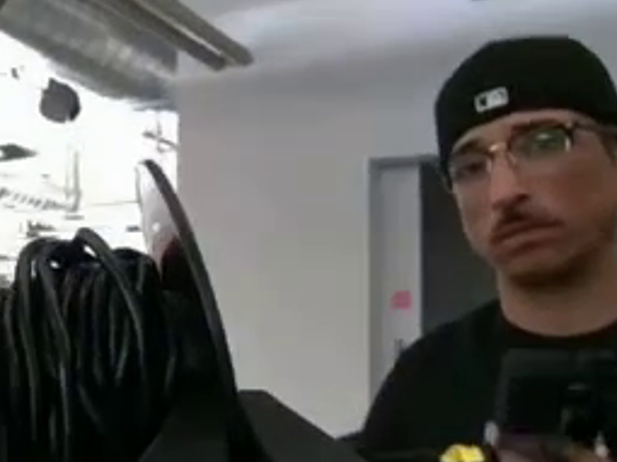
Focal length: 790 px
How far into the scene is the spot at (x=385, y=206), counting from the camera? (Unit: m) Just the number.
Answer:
3.48
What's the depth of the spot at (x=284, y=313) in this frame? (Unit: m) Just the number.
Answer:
3.53
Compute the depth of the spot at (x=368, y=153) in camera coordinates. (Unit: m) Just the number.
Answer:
3.50
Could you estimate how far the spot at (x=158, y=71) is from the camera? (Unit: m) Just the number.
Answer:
3.76
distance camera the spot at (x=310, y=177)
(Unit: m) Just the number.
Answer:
3.56
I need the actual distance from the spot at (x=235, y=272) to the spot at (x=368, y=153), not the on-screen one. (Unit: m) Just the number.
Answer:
0.78
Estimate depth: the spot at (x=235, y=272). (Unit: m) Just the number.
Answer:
3.61
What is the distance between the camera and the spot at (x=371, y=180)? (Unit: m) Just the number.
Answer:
3.50
